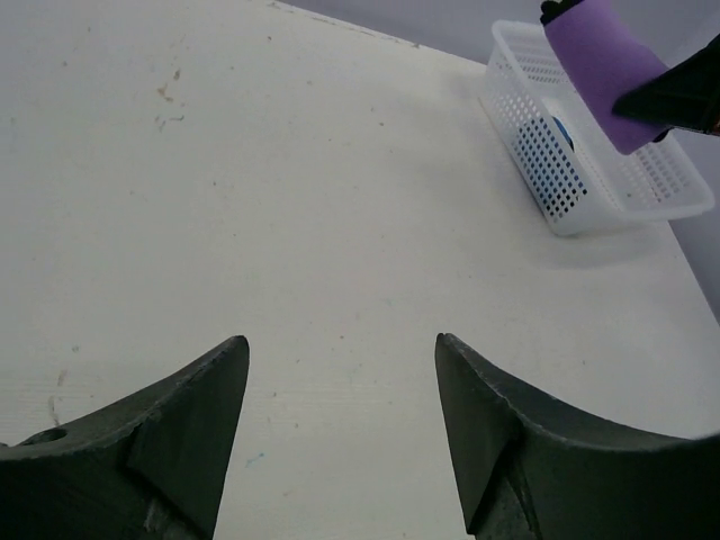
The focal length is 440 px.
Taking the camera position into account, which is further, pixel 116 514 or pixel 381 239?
pixel 381 239

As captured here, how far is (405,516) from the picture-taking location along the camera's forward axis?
14.45 inches

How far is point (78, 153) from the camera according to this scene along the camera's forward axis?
0.41 m

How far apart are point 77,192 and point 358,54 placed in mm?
430

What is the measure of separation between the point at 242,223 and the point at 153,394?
1.182ft

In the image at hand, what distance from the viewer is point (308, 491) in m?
0.35

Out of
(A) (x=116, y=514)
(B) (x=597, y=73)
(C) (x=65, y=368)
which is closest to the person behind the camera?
(A) (x=116, y=514)

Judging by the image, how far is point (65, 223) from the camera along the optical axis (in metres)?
0.38

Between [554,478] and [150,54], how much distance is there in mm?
585

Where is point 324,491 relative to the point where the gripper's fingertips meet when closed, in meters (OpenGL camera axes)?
(-0.027, -0.152, -0.205)

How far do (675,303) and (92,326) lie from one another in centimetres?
73.6

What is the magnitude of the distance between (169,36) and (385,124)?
0.28 m

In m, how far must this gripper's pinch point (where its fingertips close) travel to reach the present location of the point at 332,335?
0.27

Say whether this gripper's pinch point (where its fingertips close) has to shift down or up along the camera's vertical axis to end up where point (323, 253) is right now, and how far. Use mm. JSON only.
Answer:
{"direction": "up", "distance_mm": 45}

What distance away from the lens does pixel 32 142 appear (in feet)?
1.30

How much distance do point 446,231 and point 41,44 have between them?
48.0cm

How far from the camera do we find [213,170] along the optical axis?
0.46m

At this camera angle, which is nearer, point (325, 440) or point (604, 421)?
point (604, 421)

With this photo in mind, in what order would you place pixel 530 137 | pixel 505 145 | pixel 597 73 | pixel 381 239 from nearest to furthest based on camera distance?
pixel 597 73 → pixel 381 239 → pixel 530 137 → pixel 505 145

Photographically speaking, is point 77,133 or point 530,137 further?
point 530,137

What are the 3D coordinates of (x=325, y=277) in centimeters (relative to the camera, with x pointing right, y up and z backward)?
(-4.2, -0.4, -44.5)

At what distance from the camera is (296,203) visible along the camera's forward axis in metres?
0.47

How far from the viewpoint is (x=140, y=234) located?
39.5 centimetres

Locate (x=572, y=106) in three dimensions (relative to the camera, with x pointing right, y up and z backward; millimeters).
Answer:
(365, 298, -775)

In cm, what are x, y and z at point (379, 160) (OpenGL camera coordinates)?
(1.6, 14.3, -55.2)

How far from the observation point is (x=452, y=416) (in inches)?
5.13

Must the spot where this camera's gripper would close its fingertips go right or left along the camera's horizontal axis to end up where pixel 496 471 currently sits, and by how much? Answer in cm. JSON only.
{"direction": "right", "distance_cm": 3.5}
